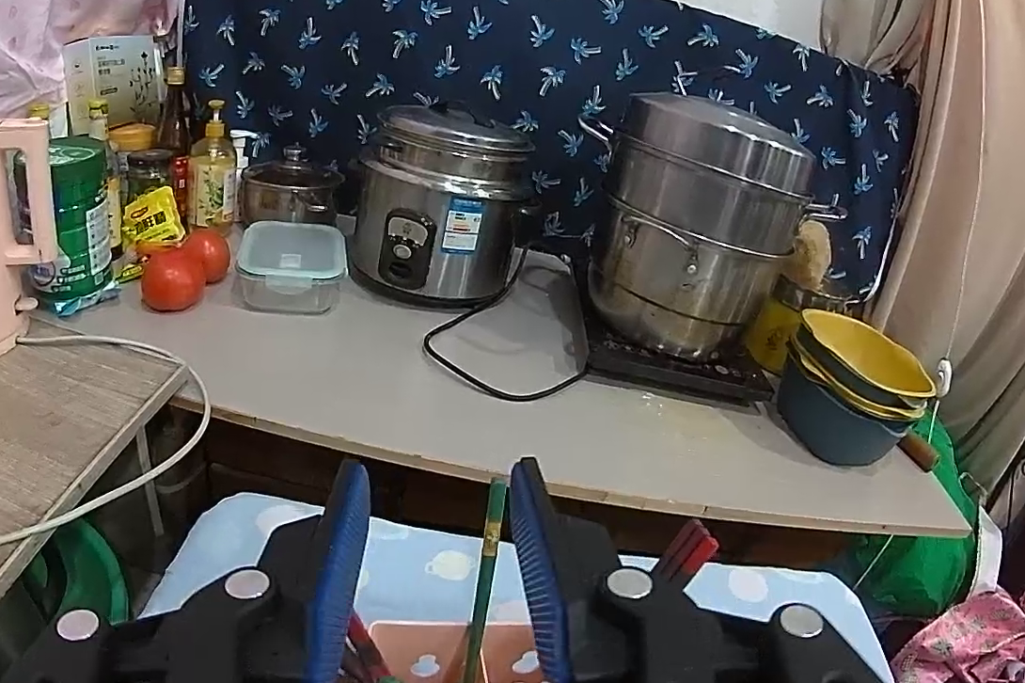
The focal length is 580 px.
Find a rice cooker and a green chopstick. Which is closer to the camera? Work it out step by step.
Rice cooker: at (444, 198), depth ≈ 74.7 cm
Green chopstick: at (475, 652), depth ≈ 26.6 cm
Compare the depths: 26.6 < 74.7
Closer: green chopstick
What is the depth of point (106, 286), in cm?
68.1
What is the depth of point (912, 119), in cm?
79.2
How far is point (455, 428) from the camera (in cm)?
59.8
